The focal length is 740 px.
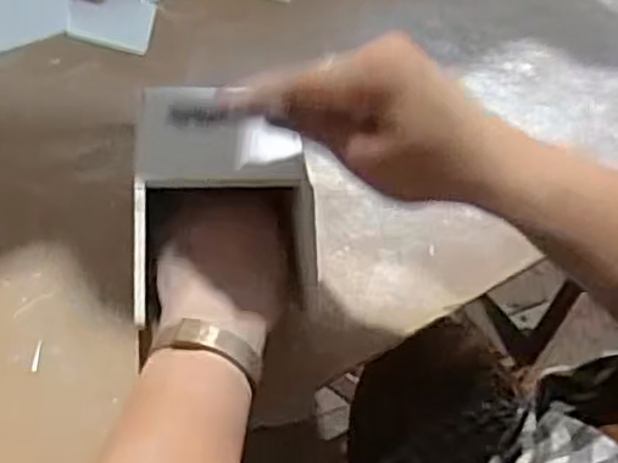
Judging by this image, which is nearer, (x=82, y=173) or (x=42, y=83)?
(x=82, y=173)

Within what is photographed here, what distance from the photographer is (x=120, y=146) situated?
52.2 centimetres

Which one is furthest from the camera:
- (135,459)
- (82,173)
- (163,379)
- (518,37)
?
(518,37)

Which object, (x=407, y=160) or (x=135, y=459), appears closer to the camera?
(x=135, y=459)

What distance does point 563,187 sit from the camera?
13.45 inches

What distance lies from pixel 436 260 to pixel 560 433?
25.4 centimetres

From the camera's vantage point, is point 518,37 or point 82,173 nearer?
point 82,173

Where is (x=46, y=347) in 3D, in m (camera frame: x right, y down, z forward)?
(-0.145, 0.064, 0.405)

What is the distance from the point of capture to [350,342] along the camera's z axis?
1.453ft

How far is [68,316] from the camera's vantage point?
0.420 m

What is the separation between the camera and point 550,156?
340 millimetres

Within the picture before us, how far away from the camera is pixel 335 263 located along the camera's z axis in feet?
1.584

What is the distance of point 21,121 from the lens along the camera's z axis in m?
0.523

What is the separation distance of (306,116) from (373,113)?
0.030m

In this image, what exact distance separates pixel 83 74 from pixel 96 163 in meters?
0.105

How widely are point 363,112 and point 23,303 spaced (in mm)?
233

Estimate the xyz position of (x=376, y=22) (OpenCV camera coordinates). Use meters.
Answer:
(0.061, -0.194, 0.682)

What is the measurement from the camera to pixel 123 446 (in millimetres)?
299

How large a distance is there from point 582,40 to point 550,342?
28.2 cm

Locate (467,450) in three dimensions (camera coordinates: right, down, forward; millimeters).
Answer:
(120, 167, 615)

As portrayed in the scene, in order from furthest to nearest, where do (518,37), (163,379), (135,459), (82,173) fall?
(518,37), (82,173), (163,379), (135,459)

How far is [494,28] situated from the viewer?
0.701m

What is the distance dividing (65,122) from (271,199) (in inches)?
8.12
